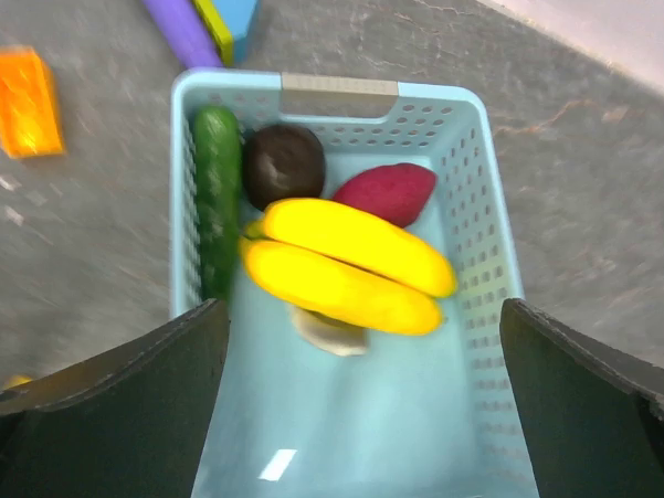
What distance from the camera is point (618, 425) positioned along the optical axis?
7.5 cm

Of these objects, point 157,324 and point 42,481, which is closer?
point 42,481

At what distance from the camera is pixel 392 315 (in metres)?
0.32

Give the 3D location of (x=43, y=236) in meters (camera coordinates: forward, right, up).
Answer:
(0.336, -0.193, 0.008)

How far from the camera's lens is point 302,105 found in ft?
1.08

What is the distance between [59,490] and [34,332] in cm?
29.1

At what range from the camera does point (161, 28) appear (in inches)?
15.02

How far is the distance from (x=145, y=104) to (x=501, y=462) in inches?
14.53

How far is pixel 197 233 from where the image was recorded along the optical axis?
0.33 meters

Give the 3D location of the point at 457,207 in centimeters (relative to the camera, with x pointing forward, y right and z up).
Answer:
(37.6, 10.1, 3.3)

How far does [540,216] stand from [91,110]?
0.38 m

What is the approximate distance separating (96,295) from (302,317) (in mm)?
140

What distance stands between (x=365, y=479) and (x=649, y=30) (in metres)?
0.51

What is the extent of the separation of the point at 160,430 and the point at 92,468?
25mm

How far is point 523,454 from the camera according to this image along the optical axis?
293 millimetres

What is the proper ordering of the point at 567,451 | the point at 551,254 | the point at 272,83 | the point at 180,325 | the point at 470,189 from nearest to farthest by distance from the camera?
the point at 567,451 → the point at 180,325 → the point at 272,83 → the point at 470,189 → the point at 551,254

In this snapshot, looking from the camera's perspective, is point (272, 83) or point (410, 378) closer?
point (272, 83)

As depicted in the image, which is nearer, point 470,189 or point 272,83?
point 272,83

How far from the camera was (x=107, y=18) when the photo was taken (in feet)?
1.28

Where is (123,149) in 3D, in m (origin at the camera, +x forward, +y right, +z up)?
(0.364, -0.153, 0.073)

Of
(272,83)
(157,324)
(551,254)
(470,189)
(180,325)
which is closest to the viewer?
(180,325)

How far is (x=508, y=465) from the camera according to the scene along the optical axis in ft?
1.01

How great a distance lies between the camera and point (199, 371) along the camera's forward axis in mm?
125
